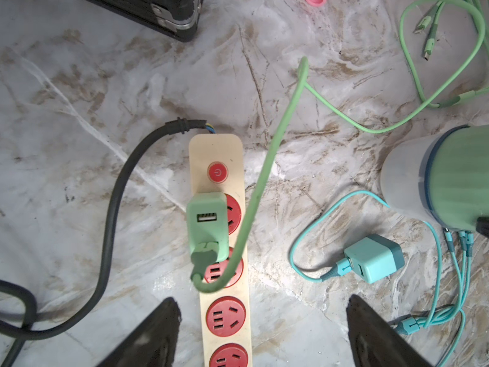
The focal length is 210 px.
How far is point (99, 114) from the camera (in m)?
0.182
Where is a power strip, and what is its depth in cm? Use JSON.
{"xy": [215, 150], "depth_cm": 17.9}
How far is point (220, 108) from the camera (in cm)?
20.3
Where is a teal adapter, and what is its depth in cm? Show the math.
Pixel: (374, 255)
Edges: (352, 268), (399, 245)
Span in pixels = sqrt((399 - 352)**2 + (268 - 245)**2) = 52 px
Actual span ~ 5.4 cm
Depth = focal length * actual span / span in pixels = 210 * 5.4 / 52 = 21.8 cm
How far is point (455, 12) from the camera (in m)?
0.252
